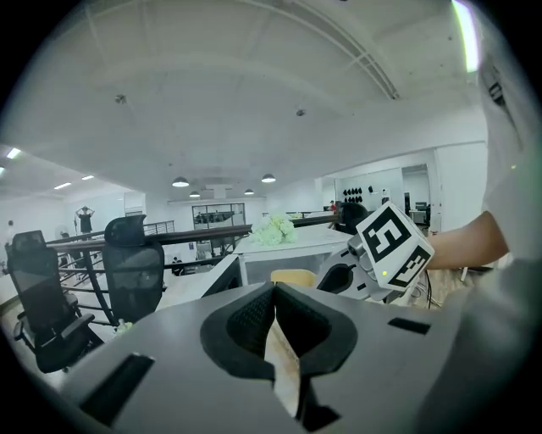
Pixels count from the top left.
How far is the point at (257, 146) from me, looking through this camera (m)? No need to be exact. 4.1 m.
What's farther from the viewpoint: the point at (369, 294) or the point at (240, 151)? The point at (240, 151).
Say how far the point at (281, 152) is from the point at (369, 294). Give it in m. No need to be exact. 5.2 m.
What depth does the camera see the point at (240, 127) at (m)? No need to be exact. 3.1 m.
how far is it the point at (330, 269) to the point at (240, 151)
Give it in m. No need to be exact. 4.9 m.
The point at (239, 102) is how far from the camera (m)? No need to be exact. 2.2 m.
Let me know the depth of the point at (281, 152). Give it in m. No need to be exact. 4.6 m.
what depth is the point at (330, 269) at
Give it in m. No need to be exact. 0.2 m.
